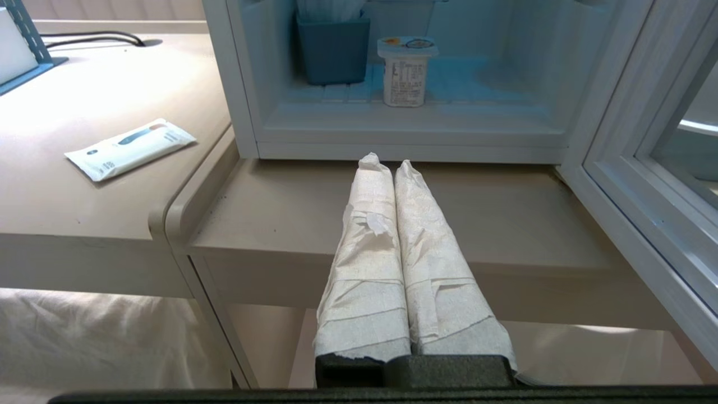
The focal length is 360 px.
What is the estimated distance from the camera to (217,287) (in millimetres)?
376

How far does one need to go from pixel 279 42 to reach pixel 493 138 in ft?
0.82

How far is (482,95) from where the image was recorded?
427 millimetres

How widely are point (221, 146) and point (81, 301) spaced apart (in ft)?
1.58

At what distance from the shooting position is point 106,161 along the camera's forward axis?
41.5cm

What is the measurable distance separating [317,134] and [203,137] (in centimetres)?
17.9

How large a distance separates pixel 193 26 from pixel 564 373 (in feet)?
3.39

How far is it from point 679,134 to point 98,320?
834 millimetres

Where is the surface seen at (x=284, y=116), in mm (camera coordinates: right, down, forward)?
(-81, -93, 392)

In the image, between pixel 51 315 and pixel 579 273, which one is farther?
pixel 51 315

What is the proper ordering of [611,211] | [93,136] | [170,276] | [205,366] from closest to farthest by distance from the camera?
[611,211] < [170,276] < [93,136] < [205,366]

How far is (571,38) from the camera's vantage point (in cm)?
34.4

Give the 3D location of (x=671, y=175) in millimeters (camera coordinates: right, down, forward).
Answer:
(241, -21, 280)

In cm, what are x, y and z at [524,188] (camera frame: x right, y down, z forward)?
(17.1, -1.5, 37.8)

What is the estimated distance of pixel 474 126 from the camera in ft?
1.23

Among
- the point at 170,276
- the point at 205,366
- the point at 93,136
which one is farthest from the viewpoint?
the point at 205,366

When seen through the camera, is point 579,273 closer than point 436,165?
Yes

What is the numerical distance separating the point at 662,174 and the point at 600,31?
5.16 inches

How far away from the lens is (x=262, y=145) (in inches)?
15.39

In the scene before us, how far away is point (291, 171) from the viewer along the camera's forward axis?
0.40 meters

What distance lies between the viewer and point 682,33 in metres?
0.24

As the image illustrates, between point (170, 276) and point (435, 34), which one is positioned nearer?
point (170, 276)

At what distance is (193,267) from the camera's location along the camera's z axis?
1.167 feet
